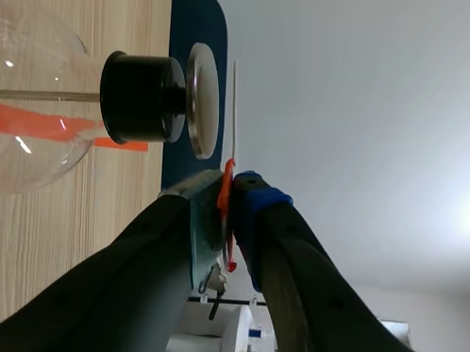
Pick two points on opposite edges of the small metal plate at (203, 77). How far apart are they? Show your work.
Physical size ≈ 4.6 cm
Opposite edges: (202, 43), (202, 159)
Size in the image = 159 - 43 = 116 px
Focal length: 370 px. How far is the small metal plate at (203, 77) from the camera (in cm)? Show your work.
Depth = focal length × physical size / size in the image = 370 × 4.6 / 116 = 14.7 cm
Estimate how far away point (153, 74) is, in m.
0.143
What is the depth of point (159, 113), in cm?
14.5
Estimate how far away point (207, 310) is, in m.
2.404
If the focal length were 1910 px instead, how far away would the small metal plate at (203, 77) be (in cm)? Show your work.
Depth = focal length × physical size / size in the image = 1910 × 4.6 / 116 = 75.7 cm
